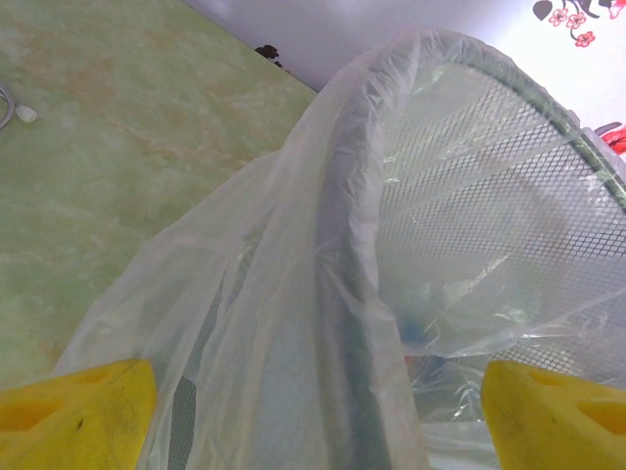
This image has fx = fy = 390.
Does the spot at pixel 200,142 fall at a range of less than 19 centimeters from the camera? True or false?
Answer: False
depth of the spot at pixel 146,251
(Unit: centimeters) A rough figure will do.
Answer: 32 centimeters
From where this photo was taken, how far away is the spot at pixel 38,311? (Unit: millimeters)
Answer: 268 millimeters
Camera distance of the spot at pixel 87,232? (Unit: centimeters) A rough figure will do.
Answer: 31 centimeters
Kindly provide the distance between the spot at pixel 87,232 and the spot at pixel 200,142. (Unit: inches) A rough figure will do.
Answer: 6 inches
